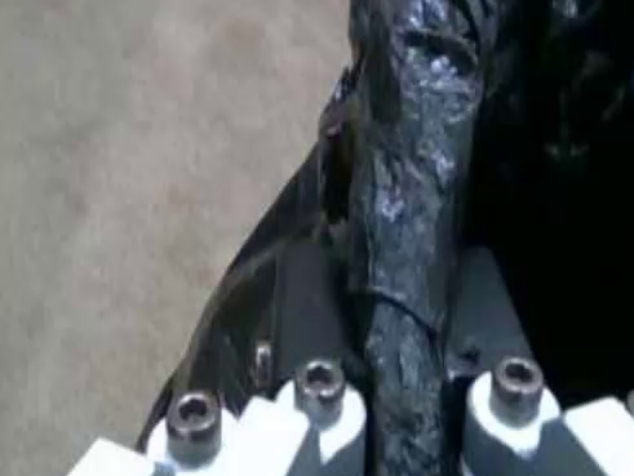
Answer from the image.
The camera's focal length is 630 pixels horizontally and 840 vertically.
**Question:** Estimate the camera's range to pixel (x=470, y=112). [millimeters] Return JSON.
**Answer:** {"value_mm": 114}

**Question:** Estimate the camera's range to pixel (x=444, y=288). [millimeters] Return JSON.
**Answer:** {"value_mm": 103}

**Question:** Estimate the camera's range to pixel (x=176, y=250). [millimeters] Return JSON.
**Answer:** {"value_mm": 596}

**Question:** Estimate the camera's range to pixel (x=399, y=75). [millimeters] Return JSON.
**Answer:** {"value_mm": 114}

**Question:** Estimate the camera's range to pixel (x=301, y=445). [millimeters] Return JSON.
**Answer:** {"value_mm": 81}

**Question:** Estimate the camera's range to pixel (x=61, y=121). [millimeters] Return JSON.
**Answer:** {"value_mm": 636}

